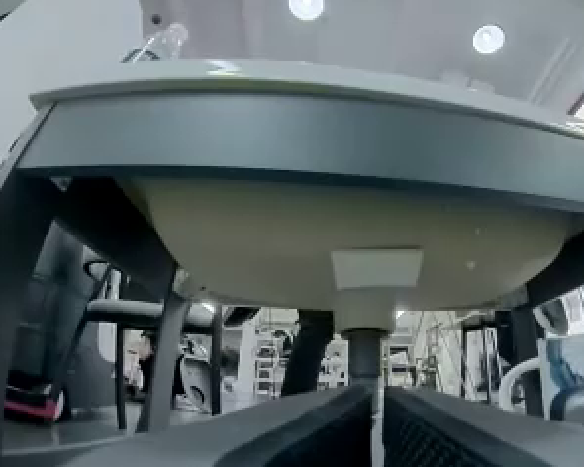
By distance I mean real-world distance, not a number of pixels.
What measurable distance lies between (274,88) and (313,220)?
0.110 m

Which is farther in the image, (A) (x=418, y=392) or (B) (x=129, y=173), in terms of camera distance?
(B) (x=129, y=173)

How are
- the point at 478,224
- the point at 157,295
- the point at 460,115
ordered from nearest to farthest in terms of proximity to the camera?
the point at 460,115
the point at 478,224
the point at 157,295

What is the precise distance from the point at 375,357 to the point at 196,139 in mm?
267

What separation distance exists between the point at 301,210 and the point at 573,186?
22.6cm

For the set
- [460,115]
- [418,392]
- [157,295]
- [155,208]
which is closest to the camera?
[418,392]

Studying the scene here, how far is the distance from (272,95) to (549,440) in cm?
24.6

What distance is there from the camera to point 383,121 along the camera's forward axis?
0.204 metres

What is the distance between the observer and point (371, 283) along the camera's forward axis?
0.925 feet

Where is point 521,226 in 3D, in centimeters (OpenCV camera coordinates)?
(21.9, -0.9, 23.4)

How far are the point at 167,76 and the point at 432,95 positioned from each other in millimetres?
210

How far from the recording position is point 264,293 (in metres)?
0.356

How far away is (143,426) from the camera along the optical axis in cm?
43.9

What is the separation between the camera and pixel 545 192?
0.167 m

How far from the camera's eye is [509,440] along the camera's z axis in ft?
0.159

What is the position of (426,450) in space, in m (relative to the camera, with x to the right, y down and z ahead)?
(0.036, 0.065, 0.070)

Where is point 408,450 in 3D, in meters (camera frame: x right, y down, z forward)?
(0.035, 0.073, 0.080)

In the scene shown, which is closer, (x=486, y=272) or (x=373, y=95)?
(x=373, y=95)

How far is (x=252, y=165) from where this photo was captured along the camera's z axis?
19.2 cm

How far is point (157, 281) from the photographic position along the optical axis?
18.44 inches

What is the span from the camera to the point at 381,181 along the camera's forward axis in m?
0.183

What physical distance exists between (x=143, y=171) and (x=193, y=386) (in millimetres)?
2374

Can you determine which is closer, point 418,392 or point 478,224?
point 418,392
